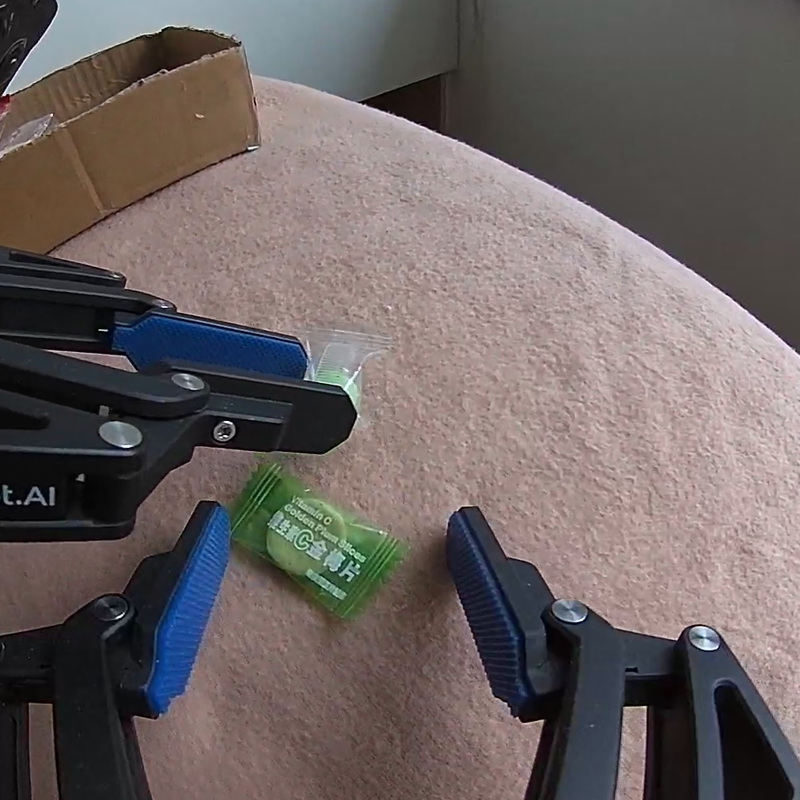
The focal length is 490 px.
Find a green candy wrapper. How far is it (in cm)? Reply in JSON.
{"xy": [336, 556], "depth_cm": 11.9}
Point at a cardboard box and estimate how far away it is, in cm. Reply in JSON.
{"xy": [161, 107], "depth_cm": 20.0}
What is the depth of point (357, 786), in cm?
8.8
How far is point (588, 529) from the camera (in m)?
0.118
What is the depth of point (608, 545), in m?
0.114
